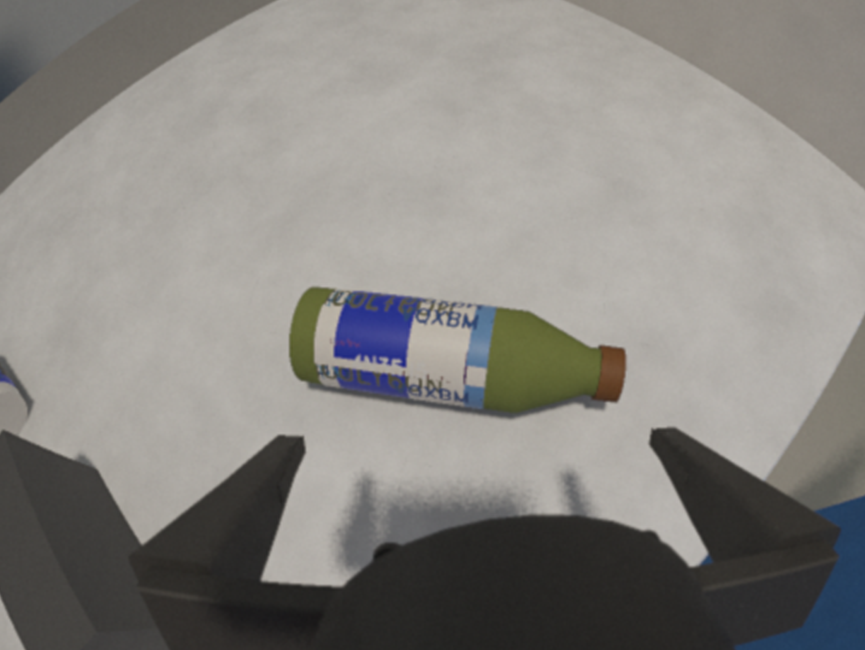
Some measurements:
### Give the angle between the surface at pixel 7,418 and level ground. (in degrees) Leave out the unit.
90

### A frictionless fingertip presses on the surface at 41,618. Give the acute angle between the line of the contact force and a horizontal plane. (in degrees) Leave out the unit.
90

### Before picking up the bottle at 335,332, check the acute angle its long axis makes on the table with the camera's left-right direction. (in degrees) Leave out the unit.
11

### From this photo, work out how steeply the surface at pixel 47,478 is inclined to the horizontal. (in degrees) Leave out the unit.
90

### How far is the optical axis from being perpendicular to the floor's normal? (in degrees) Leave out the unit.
61

